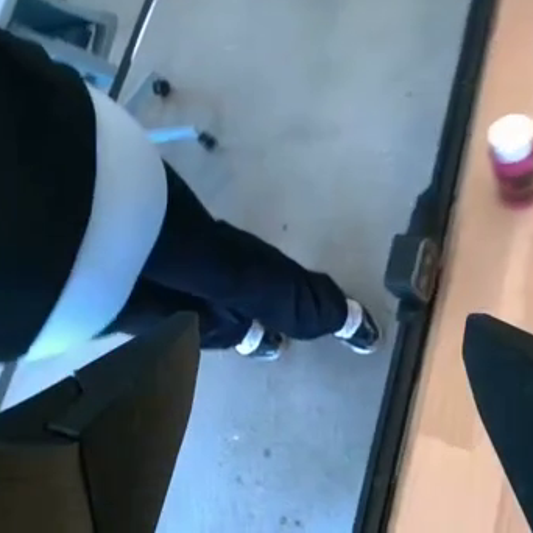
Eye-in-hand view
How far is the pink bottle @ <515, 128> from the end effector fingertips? About 29.5 centimeters.
